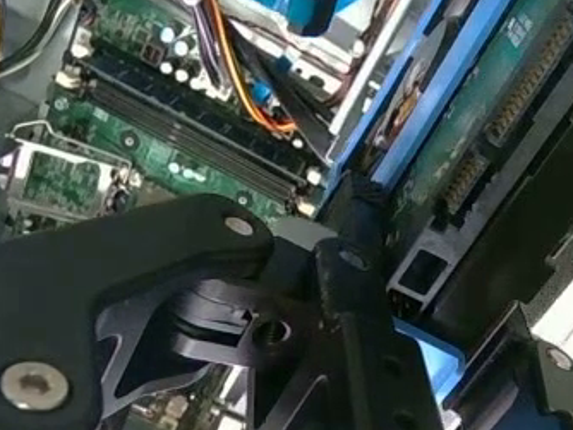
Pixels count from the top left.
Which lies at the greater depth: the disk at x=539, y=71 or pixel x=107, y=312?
The disk at x=539, y=71.
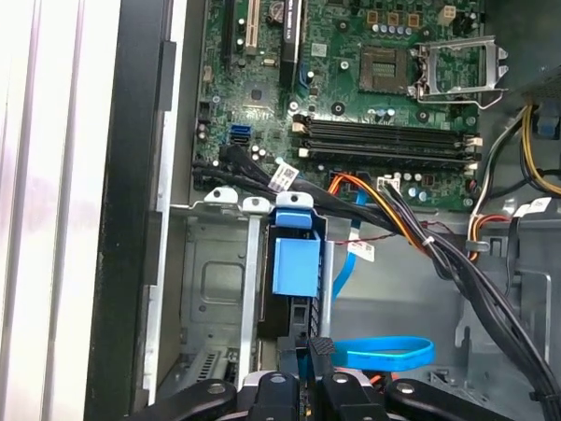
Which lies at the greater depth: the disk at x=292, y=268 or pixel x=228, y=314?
Pixel x=228, y=314.
